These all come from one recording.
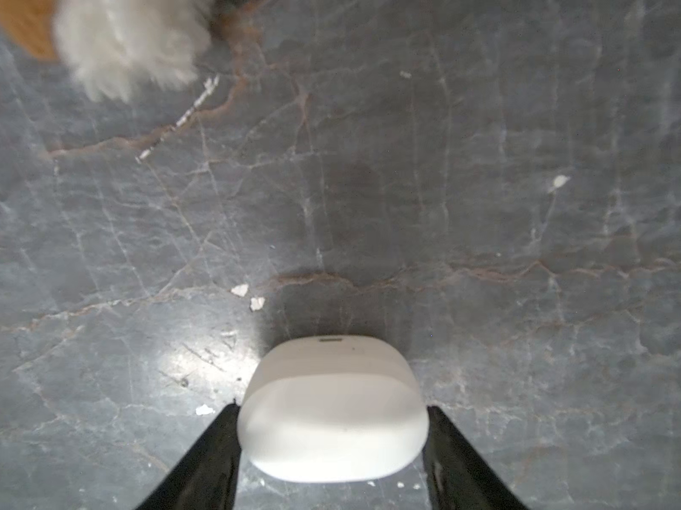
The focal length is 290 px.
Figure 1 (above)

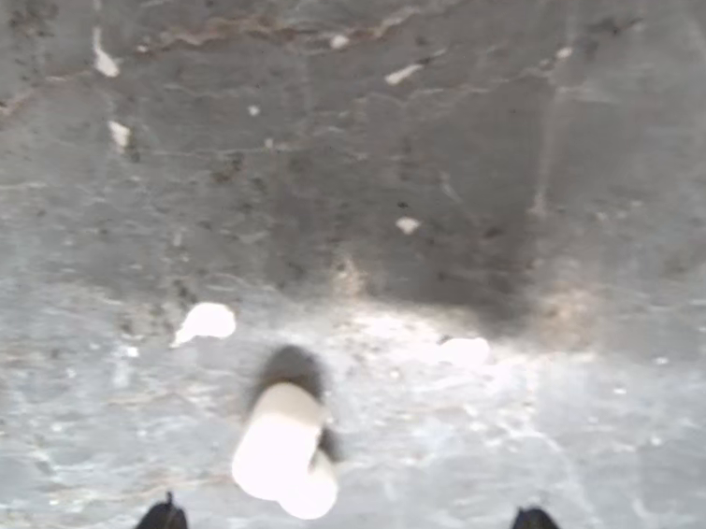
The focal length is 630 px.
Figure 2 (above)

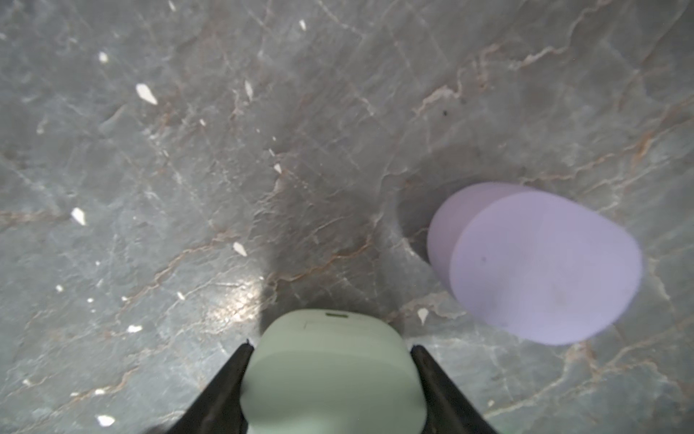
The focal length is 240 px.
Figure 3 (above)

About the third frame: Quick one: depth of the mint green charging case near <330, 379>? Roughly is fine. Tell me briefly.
Roughly 3 inches from the viewpoint.
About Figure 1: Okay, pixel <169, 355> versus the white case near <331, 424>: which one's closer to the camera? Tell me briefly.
Pretty sure it's the white case near <331, 424>.
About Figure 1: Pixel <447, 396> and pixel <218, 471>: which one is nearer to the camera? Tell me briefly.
Closer: pixel <218, 471>
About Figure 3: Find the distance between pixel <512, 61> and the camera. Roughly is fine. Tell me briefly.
About 3 inches.
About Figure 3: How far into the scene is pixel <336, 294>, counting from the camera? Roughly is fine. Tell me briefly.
Roughly 4 inches from the viewpoint.
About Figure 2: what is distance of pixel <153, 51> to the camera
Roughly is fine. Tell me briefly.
Around 4 inches.
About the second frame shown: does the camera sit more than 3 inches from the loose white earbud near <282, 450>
yes
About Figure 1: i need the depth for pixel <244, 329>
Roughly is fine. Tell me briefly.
That's 4 inches.
